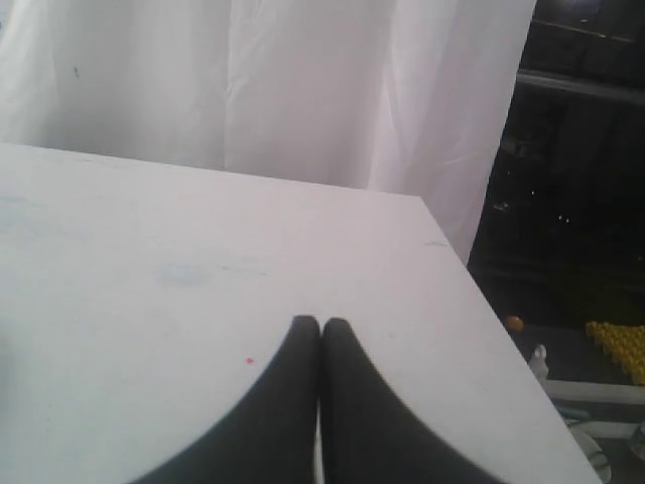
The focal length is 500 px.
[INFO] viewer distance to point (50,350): 1.2 feet
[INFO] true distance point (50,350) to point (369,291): 0.9 feet
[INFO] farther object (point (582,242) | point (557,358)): Point (582,242)
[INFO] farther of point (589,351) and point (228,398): Point (589,351)
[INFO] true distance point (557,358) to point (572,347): 0.3 feet
